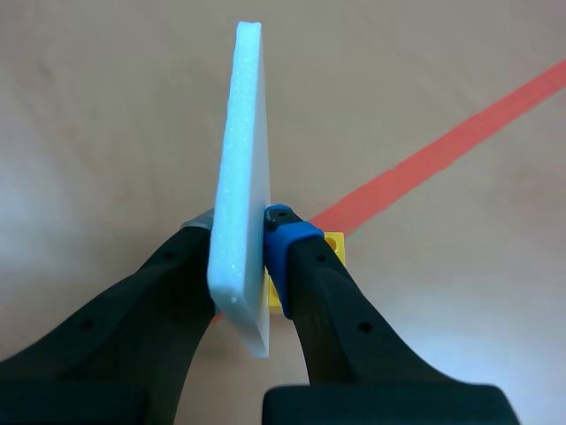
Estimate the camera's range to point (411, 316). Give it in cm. Roughly 19.5 centimeters.
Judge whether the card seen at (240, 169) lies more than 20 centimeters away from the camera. No.
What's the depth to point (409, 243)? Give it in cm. Roughly 21.7 centimeters.
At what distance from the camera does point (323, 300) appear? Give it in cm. Roughly 7.2 centimeters.
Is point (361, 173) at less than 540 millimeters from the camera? Yes.
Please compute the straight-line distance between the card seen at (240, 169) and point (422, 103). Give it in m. Roughly 0.244 meters.
